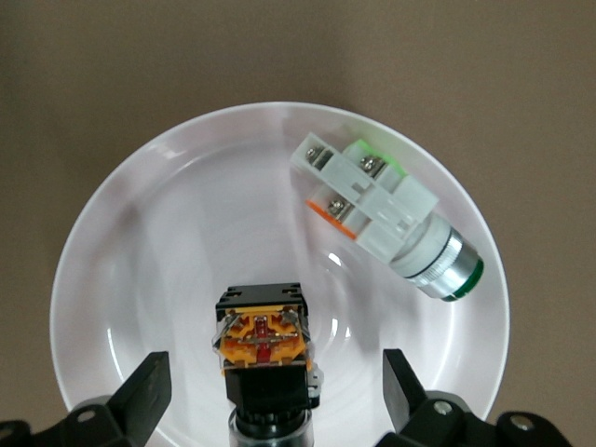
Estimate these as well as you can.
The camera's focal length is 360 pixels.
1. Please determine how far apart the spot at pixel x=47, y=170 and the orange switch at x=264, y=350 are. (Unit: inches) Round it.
5
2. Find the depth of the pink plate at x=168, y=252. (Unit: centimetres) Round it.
15
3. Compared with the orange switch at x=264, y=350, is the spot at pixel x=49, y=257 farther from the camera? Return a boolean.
true
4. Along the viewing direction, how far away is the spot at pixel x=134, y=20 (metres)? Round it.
0.15
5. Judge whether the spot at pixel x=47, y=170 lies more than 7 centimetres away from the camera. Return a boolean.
true
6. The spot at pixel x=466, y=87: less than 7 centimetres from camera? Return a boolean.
false
